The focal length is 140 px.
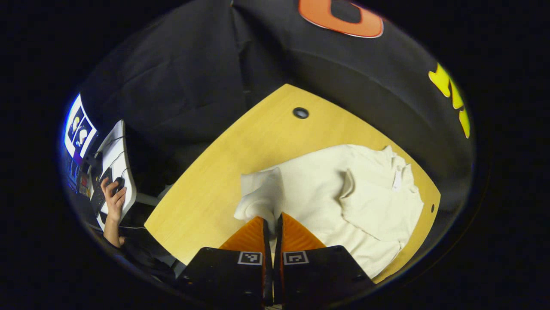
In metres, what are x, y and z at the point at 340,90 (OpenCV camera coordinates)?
(0.232, -0.269, 0.385)

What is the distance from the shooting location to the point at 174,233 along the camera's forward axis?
21.4 cm

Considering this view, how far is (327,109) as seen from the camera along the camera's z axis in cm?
42.2

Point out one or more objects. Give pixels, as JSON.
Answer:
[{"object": "cuff", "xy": [262, 198]}, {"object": "lit screen", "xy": [80, 131]}]

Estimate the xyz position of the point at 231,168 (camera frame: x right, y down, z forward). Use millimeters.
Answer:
(-99, 26, 308)

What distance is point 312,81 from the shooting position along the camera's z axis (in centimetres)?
42.9

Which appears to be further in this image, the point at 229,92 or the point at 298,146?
the point at 229,92

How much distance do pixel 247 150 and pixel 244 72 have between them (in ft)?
1.505

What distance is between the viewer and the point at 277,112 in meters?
0.399

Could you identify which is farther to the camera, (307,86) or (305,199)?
(307,86)

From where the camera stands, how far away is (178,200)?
257 millimetres

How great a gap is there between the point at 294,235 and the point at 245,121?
353mm

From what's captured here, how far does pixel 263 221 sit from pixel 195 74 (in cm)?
60.3

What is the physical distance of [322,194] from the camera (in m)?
0.283

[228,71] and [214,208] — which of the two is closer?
[214,208]

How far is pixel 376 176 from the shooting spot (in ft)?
1.035

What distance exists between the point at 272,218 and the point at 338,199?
213 mm

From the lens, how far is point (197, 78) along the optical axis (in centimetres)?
40.5
